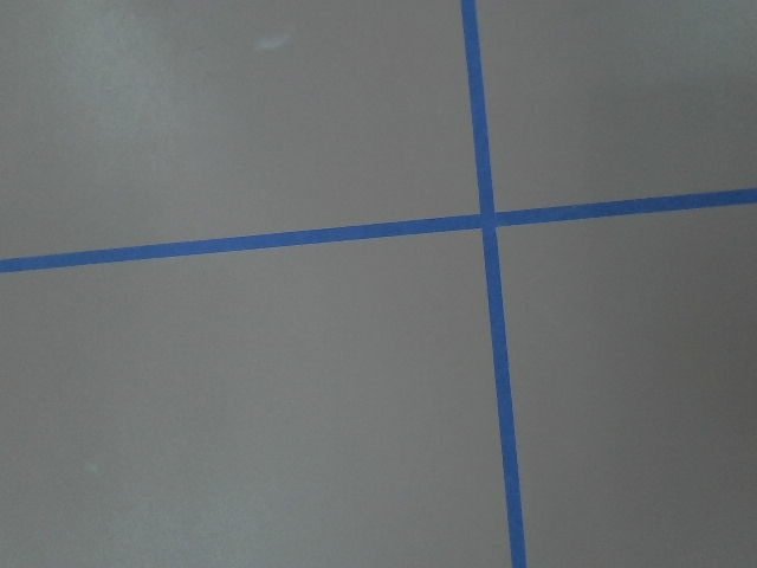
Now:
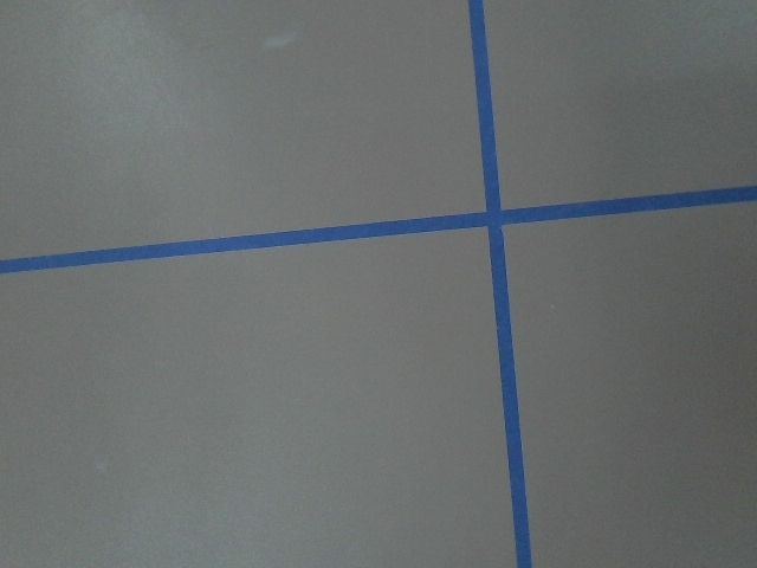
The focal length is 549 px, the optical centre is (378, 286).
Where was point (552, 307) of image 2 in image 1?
[546, 308]
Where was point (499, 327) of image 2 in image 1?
[493, 328]
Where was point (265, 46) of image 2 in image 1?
[258, 47]
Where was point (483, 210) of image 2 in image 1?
[476, 212]
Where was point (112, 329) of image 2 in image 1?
[105, 331]
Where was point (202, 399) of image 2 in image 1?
[196, 401]
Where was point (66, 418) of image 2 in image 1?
[59, 420]
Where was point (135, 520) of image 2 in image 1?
[128, 521]
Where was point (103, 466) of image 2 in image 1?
[96, 468]
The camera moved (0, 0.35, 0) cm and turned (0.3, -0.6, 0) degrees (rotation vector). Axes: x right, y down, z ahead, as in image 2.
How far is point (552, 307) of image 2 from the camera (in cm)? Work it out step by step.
Same point in image 1: (546, 308)
Lens distortion: small
With the camera's turn undone = (546, 308) rotated by (-0.3, 0.6, 0) degrees = (552, 311)
Parallax in y = 311 - 307 = 4 px, too small to triangulate
Estimated depth ≈ 37.7 cm
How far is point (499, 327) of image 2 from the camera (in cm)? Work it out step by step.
Same point in image 1: (493, 328)
Lens distortion: small
With the camera's turn undone = (493, 328) rotated by (-0.3, 0.6, 0) degrees = (499, 331)
Parallax in y = 331 - 327 = 4 px, too small to triangulate
Estimated depth ≈ 38.1 cm
